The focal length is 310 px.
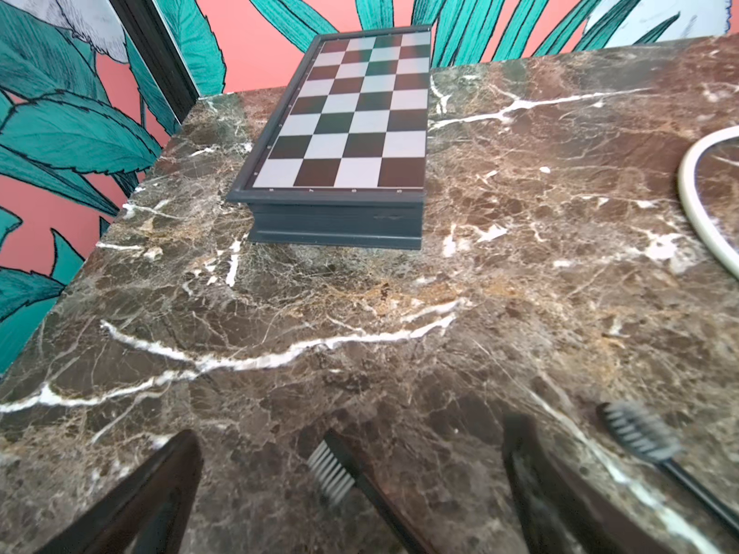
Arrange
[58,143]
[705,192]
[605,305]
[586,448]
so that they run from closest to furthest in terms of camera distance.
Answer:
[586,448] < [605,305] < [705,192] < [58,143]

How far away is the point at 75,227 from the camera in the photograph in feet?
0.878

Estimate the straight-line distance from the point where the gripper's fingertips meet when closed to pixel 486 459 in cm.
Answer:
7.4

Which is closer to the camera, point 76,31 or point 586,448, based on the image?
point 586,448

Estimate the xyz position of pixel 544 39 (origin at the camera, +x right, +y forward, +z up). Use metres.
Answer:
(0.190, 0.346, 0.244)

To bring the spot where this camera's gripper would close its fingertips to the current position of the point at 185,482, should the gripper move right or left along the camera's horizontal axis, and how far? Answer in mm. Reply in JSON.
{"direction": "left", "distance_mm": 46}

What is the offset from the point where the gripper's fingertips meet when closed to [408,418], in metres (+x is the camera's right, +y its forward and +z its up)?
(0.024, 0.054, -0.014)

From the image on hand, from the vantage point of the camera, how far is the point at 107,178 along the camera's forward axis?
0.979 ft

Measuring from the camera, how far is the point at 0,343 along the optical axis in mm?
216

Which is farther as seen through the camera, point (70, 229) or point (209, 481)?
point (70, 229)

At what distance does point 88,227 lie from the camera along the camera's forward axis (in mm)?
279

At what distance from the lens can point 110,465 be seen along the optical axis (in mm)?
150

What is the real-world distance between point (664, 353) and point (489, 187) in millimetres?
131

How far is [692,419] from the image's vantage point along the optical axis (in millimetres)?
141

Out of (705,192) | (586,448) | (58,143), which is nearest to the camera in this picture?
(586,448)

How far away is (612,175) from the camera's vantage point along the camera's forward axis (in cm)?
22.3

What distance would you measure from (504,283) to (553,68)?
254 millimetres

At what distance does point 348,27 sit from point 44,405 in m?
0.408

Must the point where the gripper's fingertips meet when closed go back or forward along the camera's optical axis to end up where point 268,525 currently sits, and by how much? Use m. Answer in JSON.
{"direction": "forward", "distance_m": 0.035}

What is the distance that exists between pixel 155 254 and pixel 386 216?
7.14 inches

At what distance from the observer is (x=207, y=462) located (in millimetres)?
147

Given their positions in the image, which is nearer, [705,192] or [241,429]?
[241,429]

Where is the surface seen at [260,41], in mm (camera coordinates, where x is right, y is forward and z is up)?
(-128, 349, 258)

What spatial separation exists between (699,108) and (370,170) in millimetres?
264

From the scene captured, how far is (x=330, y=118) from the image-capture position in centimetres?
23.7

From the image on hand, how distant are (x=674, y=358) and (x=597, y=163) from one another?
0.449ft

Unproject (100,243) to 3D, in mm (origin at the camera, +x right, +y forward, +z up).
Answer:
(-225, 246, 26)
